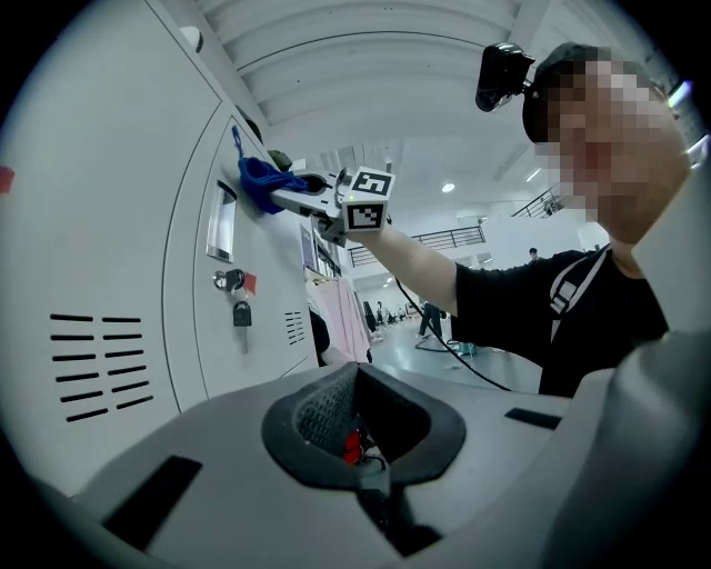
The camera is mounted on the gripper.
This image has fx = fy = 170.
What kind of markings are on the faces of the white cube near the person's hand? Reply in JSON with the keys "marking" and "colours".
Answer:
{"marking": "square fiducial tags", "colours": ["black", "white"]}
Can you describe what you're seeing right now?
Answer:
A person in a black T-shirt and a cap with a device mounted on it is holding a gripper with a blue cloth up against a light grey locker, in a large white room.
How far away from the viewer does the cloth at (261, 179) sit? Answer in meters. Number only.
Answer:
0.20
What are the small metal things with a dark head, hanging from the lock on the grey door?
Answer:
keys
